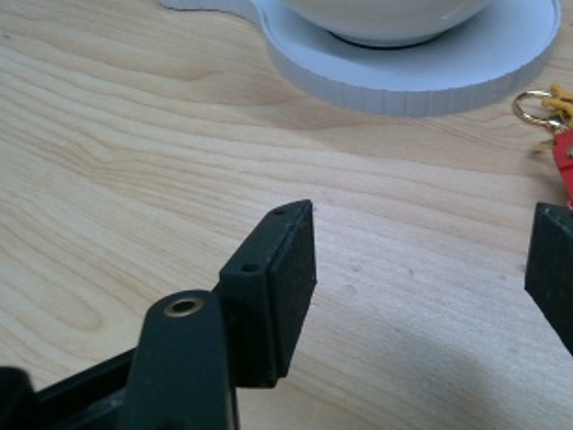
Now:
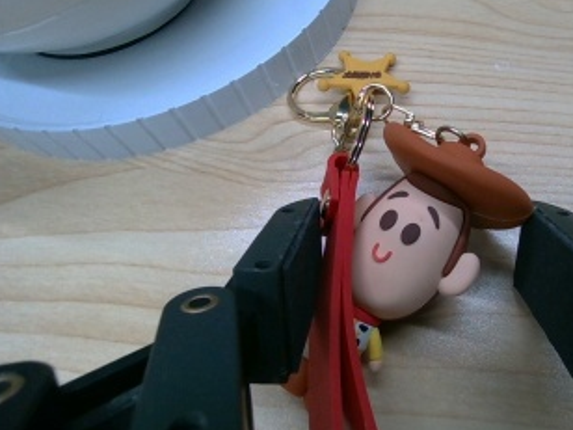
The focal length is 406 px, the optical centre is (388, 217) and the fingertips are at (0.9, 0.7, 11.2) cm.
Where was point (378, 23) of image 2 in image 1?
[570, 65]
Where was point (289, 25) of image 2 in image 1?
[514, 57]
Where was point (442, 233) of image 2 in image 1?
out of view
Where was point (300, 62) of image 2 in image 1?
[524, 79]
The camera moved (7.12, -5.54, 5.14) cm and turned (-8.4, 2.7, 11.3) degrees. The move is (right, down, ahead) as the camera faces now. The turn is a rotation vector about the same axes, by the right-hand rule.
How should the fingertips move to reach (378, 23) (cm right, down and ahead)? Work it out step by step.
Match in image 1: (570, 65)
Lens distortion: small
With the camera's turn undone = (570, 65) rotated by (8.4, -2.7, -11.3) degrees = (519, -37)
Shift in x = 519 − 378 = 141 px
Pixels from centre = 519 − 388 = 131 px
Depth = (focal length × move right − pixels from centre × move ahead) / shift = (406 × 7.12 − 131 × 5.14) / 141 = (2890.72 − 673.34) / 141 = 2217.38 / 141 = 15.7 cm
Right of the camera = (x − centre x) × depth / focal length = (378 − 388) × 15.7 / 406 = -0.4 cm
Down from the camera = (y − centre y) × depth / focal length = (23 − 217) × 15.7 / 406 = -7.5 cm
Offset = (right, down, depth) − fingertips = (-0.4, -7.5, 15.7) − (0.9, 0.7, 11.2) = (-1.3, -8.2, 4.5) cm
Would the fingertips close on that exact spot? no
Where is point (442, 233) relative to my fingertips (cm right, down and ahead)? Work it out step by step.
Match in image 1: out of view, so can't triangulate
Depth ≈ 8.1 cm
Right of the camera = (x − centre x) × depth / focal length = (442 − 388) × 8.1 / 406 = 1.1 cm
Down from the camera = (y − centre y) × depth / focal length = (233 − 217) × 8.1 / 406 = 0.3 cm
Offset = (right, down, depth) − fingertips = (1.1, 0.3, 8.1) − (0.9, 0.7, 11.2) = (0.2, -0.4, -3.1) cm
Would the fingertips close on that exact spot? maybe
